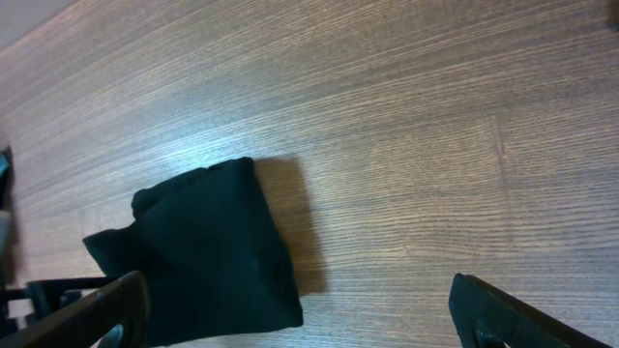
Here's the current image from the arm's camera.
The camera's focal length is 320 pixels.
- How should I move, left or right, to get my gripper in line with the cloth at 203,243?
- Left
- What distance along the pointing axis separates the jaws from the cloth at 203,243 (millimetres)?
- ~157mm
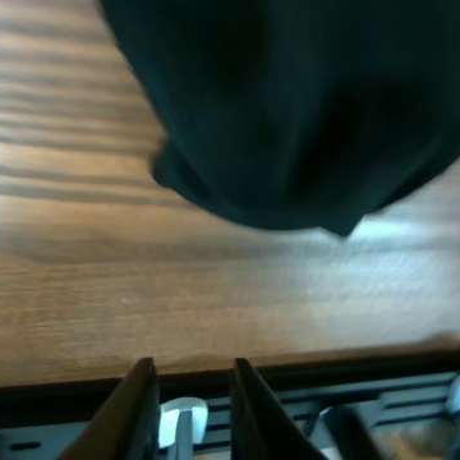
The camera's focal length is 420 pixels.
- How should I move, left or right, to get my gripper in line with the cloth at 326,97?
- Right
- What distance along the pointing axis separates the jaws from the cloth at 326,97 (millimetres)?
- ~108mm
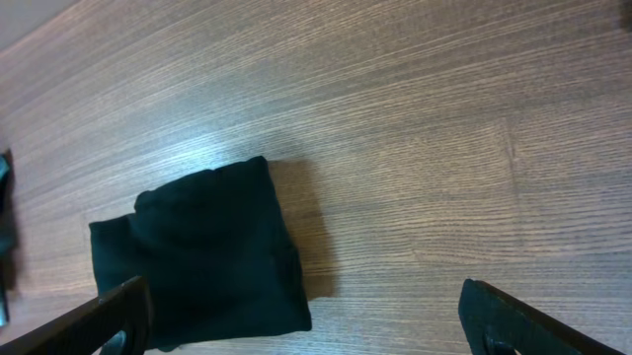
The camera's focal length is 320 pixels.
- How should I move, left or right, to get my gripper in line with the cloth at 202,241?
- Left
- What distance along the pointing axis separates the jaws from the cloth at 202,241 (millimetres)?
- ~141mm
